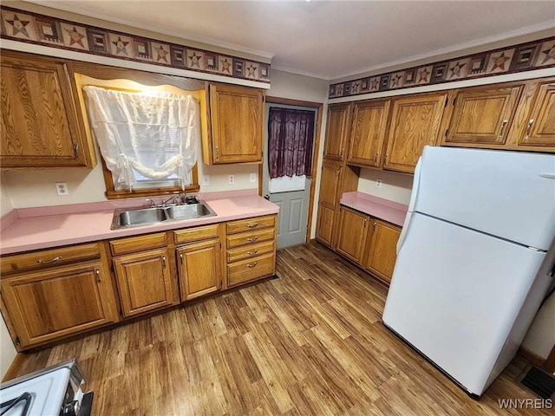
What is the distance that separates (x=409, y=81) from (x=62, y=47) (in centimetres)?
283

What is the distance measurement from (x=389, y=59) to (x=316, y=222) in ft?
7.38

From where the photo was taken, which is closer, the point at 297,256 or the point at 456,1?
the point at 456,1

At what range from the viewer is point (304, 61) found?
2.45 metres

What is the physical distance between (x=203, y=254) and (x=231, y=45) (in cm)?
190

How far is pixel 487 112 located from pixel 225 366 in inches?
109

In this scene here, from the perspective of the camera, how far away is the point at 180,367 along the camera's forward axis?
171 cm

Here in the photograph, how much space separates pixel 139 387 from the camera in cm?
155

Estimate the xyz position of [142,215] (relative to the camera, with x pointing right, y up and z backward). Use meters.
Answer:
(-1.31, -0.07, -2.25)

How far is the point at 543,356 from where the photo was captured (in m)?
1.79

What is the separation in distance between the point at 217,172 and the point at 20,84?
1.54 metres

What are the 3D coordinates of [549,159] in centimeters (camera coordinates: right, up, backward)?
(136, 24, -116)

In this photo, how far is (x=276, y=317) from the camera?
2.21m

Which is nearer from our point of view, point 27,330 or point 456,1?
point 456,1

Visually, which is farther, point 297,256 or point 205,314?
point 297,256

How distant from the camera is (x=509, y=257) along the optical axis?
132cm

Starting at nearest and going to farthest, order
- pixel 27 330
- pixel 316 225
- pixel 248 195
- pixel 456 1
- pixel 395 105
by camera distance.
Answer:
pixel 456 1 → pixel 27 330 → pixel 395 105 → pixel 248 195 → pixel 316 225

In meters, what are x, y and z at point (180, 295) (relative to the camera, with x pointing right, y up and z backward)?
(-0.90, -0.81, -2.16)

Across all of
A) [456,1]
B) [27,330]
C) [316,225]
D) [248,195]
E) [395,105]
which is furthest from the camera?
[316,225]

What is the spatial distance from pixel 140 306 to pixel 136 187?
3.58 feet

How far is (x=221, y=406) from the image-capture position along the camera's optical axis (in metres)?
1.47

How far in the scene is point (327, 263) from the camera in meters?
3.17

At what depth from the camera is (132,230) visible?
1.80 metres
